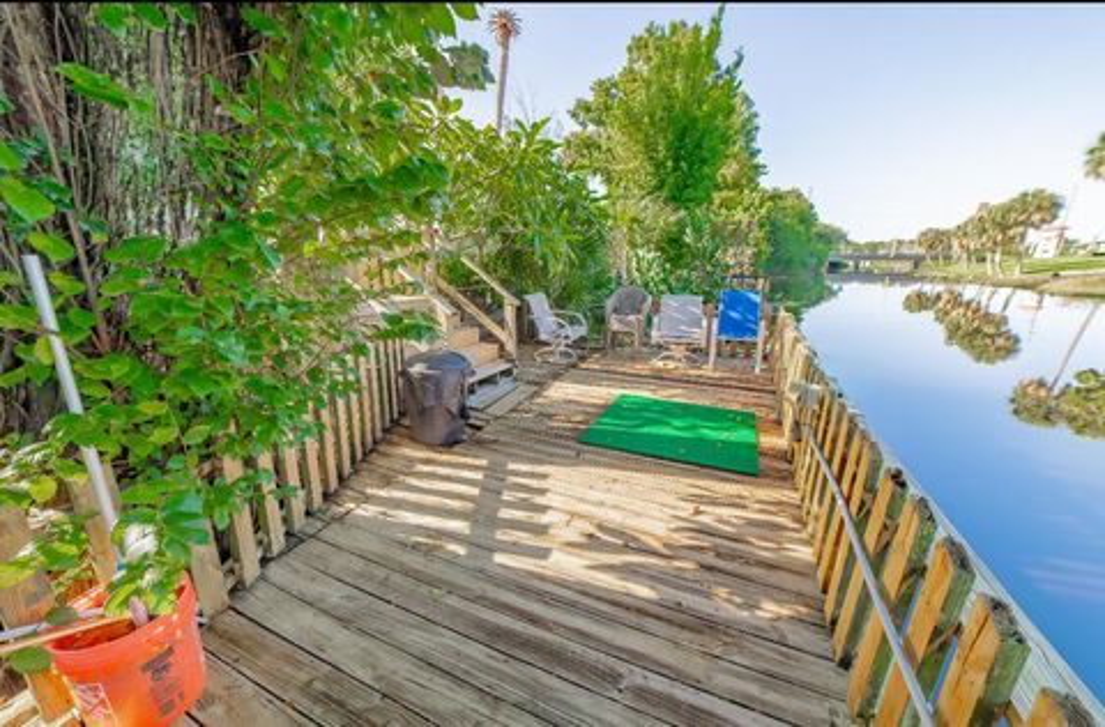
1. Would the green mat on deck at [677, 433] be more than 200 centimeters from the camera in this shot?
yep
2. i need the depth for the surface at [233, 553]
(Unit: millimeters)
2565 millimeters
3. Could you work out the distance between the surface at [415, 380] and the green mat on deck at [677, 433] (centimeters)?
204.2 centimeters
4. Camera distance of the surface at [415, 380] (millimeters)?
3684 millimeters
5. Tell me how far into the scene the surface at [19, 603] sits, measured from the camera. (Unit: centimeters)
203.7 centimeters
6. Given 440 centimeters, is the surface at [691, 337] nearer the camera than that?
nope
